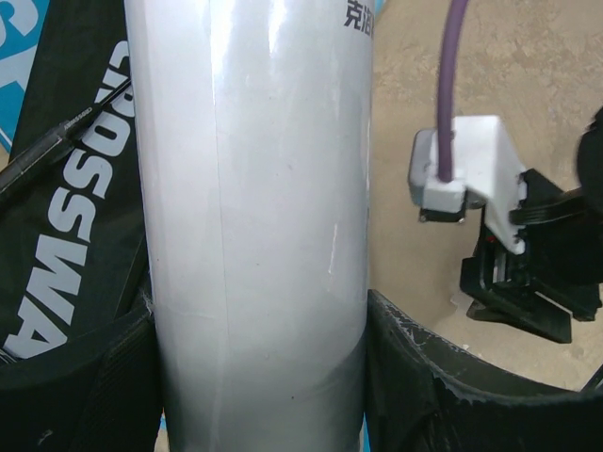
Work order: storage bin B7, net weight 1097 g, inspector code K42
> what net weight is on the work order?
The work order lists a net weight of 1097 g.
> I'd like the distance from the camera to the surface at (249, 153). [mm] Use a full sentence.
Looking through the camera, the surface at (249, 153) is about 85 millimetres away.
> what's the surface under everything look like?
It's a tan, slightly mottled surface.
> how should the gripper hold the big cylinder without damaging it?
Squeeze gently, evenly from both sides.
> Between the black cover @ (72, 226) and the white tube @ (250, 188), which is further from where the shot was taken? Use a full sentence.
Between the white tube @ (250, 188) and the black cover @ (72, 226), the object deeper in the scene is the black cover.
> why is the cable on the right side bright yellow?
It isn't yellow, the cable on the right is purple.
